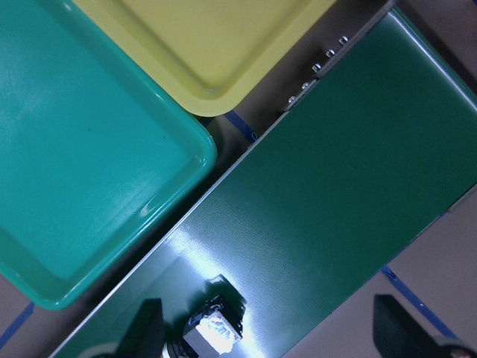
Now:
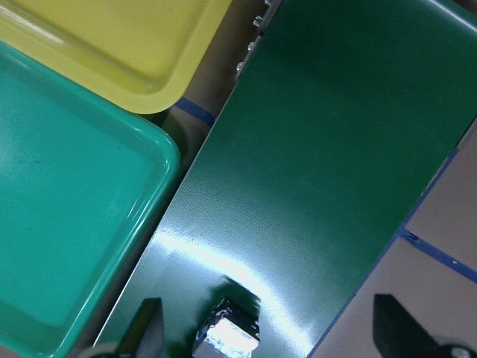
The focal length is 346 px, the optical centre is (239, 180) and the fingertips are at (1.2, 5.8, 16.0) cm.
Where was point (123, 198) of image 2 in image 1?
[155, 180]
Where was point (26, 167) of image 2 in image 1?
[78, 132]
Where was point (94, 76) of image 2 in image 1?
[161, 71]
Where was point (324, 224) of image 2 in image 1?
[318, 252]
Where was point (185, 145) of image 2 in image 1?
[221, 148]
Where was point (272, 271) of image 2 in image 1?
[261, 284]
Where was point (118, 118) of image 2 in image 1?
[171, 111]
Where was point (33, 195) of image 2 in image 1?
[77, 158]
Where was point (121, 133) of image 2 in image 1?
[168, 124]
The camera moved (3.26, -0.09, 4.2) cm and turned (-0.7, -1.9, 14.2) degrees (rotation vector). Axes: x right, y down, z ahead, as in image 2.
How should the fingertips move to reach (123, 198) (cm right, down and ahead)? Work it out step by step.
In image 1: (155, 180)
Lens distortion: small
With the camera's turn undone = (155, 180) rotated by (0.7, 1.9, -14.2) degrees = (169, 195)
Parallax in x = 169 - 123 = 46 px
Pixels from centre = 169 - 239 = -70 px
Depth = (focal length * move right - pixels from centre * move ahead) / parallax = (346 * 3.26 - (-70) * 4.2) / 46 = (1127.96 - (-294)) / 46 = 1421.96 / 46 = 30.9 cm
Right of the camera = (x - centre x) * depth / focal length = (123 - 239) * 30.9 / 346 = -10.4 cm
Down from the camera = (y - centre y) * depth / focal length = (198 - 180) * 30.9 / 346 = 1.6 cm
From the fingertips = (right, down, depth) - fingertips = (-10.4, 1.6, 30.9) - (1.2, 5.8, 16.0) = (-11.6, -4.2, 14.9) cm
Is that point where the fingertips would close? no
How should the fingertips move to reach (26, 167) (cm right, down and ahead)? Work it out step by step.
In image 1: (78, 132)
Lens distortion: small
With the camera's turn undone = (78, 132) rotated by (0.7, 1.9, -14.2) degrees = (84, 168)
Parallax in x = 84 - 26 = 58 px
Pixels from centre = 84 - 239 = -155 px
Depth = (focal length * move right - pixels from centre * move ahead) / parallax = (346 * 3.26 - (-155) * 4.2) / 58 = (1127.96 - (-651)) / 58 = 1778.96 / 58 = 30.7 cm
Right of the camera = (x - centre x) * depth / focal length = (26 - 239) * 30.7 / 346 = -18.9 cm
Down from the camera = (y - centre y) * depth / focal length = (167 - 180) * 30.7 / 346 = -1.2 cm
From the fingertips = (right, down, depth) - fingertips = (-18.9, -1.2, 30.7) - (1.2, 5.8, 16.0) = (-20.1, -7.0, 14.7) cm
Is that point where the fingertips would close? no
